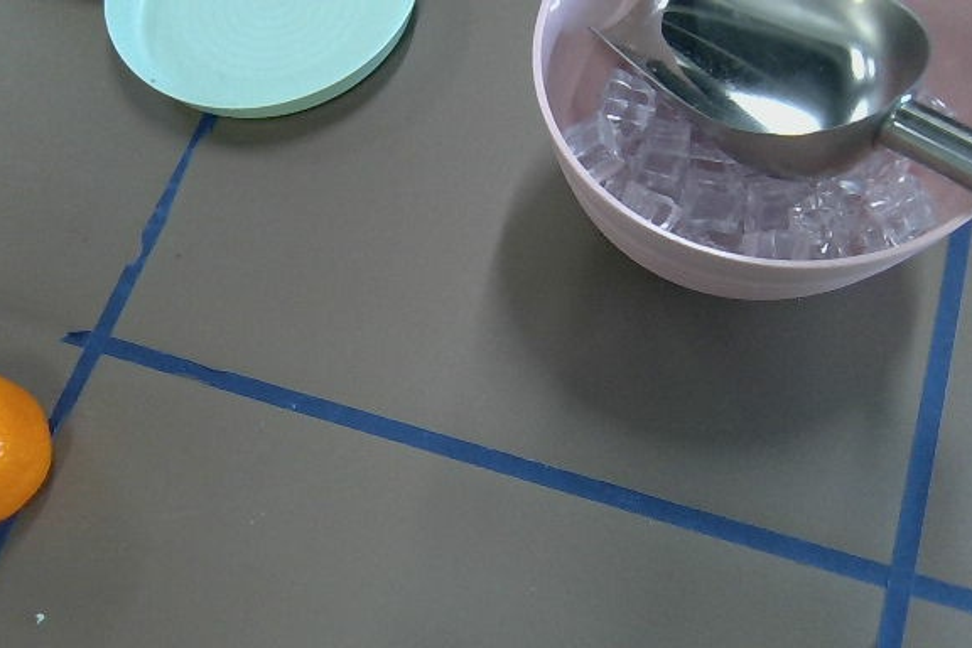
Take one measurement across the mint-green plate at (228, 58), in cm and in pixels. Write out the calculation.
Real span ≈ 14.9 cm
Edge pixels: (122, 59), (383, 59)
Apparent span = 383 − 122 = 261 px
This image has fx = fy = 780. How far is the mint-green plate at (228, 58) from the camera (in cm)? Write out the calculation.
Depth = focal length × real span ÷ apparent span = 780 × 14.9 ÷ 261 = 44.5 cm
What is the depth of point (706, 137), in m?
0.35
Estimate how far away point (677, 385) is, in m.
0.37
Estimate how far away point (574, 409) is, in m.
0.37
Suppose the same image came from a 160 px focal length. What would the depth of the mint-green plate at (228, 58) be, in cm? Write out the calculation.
Depth = focal length × real span ÷ apparent span = 160 × 14.9 ÷ 261 = 9.1 cm
